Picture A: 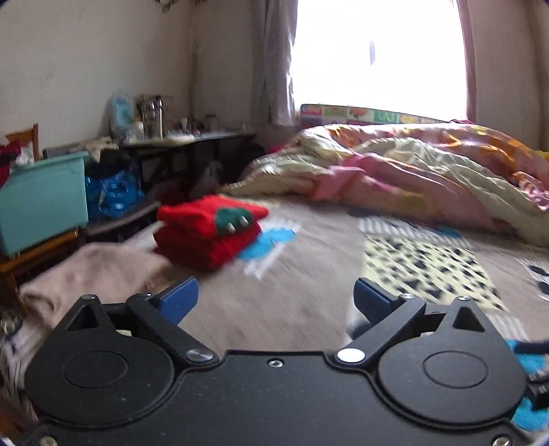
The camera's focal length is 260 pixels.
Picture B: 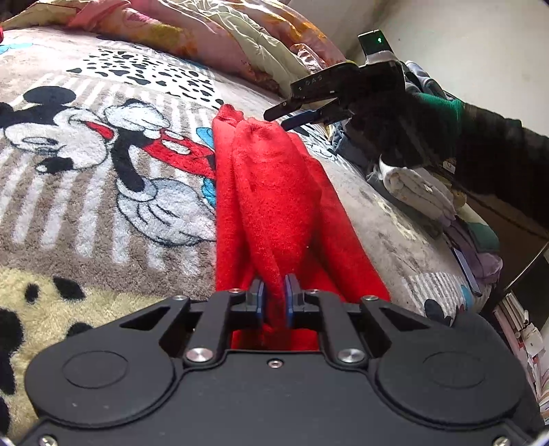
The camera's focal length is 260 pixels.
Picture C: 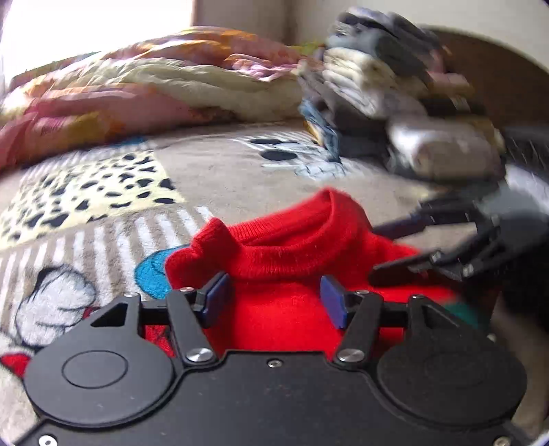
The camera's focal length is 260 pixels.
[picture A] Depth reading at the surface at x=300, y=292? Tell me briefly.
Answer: Looks like 0.397 m.
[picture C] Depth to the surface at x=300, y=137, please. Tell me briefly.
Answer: 0.578 m or so.
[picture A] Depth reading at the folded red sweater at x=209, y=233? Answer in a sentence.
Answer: The folded red sweater at x=209, y=233 sits about 0.420 m away.
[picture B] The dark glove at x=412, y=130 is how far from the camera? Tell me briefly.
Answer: 0.252 m from the camera.
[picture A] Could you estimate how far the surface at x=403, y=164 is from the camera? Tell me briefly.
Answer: Looks like 0.793 m.
